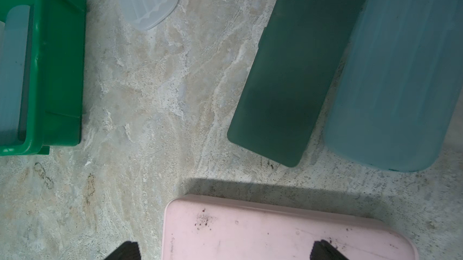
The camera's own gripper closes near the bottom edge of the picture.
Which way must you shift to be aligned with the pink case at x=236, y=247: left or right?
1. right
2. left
1
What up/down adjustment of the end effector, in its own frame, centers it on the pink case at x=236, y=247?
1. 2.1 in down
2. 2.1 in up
1
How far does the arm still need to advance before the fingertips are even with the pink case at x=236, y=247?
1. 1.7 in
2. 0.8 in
1
